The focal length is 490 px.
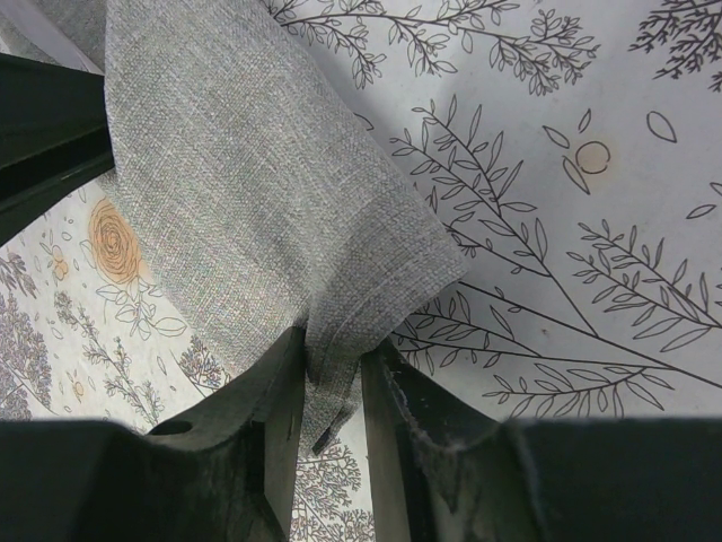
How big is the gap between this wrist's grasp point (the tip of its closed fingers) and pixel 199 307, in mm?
45

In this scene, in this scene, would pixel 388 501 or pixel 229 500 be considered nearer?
pixel 229 500

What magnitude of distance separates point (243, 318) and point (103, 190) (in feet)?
0.331

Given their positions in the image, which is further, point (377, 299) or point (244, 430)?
point (377, 299)

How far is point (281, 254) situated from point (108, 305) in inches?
5.07

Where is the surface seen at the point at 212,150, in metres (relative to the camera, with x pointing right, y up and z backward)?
(-0.044, 0.035, -0.141)

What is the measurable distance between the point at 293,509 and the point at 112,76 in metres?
0.163

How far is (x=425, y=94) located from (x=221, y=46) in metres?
0.060

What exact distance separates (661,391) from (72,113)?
0.565 feet

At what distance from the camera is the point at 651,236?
0.112 meters

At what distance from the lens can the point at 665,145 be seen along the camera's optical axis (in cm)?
10.8

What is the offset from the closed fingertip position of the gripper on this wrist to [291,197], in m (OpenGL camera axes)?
(-0.010, 0.040, 0.015)

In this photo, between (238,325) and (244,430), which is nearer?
(244,430)

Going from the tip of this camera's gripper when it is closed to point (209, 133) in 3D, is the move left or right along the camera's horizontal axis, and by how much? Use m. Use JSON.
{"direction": "left", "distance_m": 0.036}

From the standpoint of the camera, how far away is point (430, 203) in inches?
5.38

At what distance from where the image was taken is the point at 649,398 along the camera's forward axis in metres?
0.117

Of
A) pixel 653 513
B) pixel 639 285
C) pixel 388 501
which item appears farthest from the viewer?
pixel 639 285

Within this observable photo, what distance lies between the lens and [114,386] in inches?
9.13

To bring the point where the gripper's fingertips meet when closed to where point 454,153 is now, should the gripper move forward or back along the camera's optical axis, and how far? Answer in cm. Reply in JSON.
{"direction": "back", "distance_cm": 1.8}

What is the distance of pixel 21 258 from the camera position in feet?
0.851

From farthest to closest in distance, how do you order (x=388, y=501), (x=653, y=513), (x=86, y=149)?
(x=86, y=149), (x=388, y=501), (x=653, y=513)

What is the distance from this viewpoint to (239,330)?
5.93 inches

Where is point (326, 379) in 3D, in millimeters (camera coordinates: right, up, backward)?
(-10, -31, -137)

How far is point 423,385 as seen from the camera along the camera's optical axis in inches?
3.77

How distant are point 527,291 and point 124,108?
0.422 feet

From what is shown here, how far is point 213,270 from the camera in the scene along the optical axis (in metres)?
0.150

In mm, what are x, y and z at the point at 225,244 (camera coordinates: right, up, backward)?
(-42, 8, -147)
